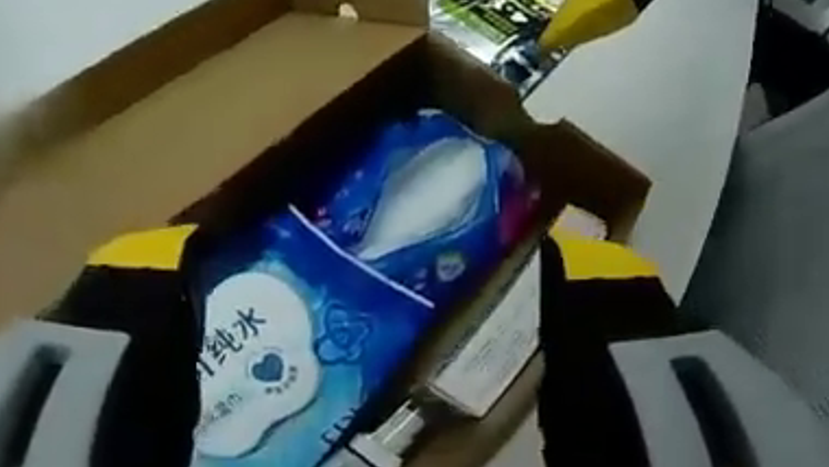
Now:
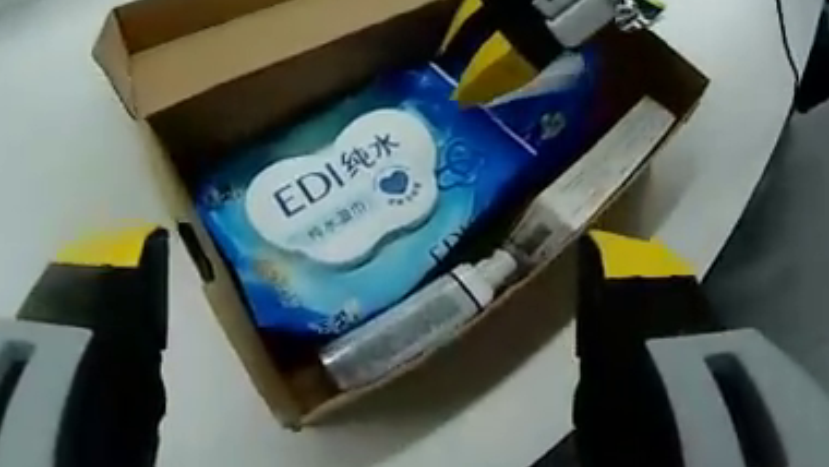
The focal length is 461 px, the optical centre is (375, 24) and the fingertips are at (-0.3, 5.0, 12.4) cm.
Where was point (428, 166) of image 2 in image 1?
[303, 341]
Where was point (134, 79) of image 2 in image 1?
out of view
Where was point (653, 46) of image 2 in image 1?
[572, 147]
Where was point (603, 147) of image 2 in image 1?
[512, 302]
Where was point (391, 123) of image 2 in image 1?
[254, 291]
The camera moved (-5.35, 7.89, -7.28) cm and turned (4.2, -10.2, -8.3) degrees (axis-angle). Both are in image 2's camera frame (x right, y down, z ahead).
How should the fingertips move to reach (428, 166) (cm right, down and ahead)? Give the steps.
In image 1: (303, 341)
Lens distortion: too large to triangulate
Depth by eye ~ 24.1 cm
Right of the camera ~ 2.9 cm
Down from the camera ~ 7.7 cm
Offset = (right, down, depth) - fingertips = (2.9, 7.7, 24.1) - (-0.3, 5.0, 12.4) = (3.2, 2.7, 11.7) cm
Would closing now pinch that exact spot? no
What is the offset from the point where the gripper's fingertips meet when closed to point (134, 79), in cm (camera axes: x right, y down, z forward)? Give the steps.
In image 1: out of view, so can't triangulate
Depth by eye ~ 25.7 cm
Right of the camera ~ -15.0 cm
Down from the camera ~ 3.4 cm
Offset = (right, down, depth) - fingertips = (-15.0, 3.4, 25.7) - (-0.3, 5.0, 12.4) = (-14.7, -1.6, 13.3) cm
Would closing now pinch that exact spot? no
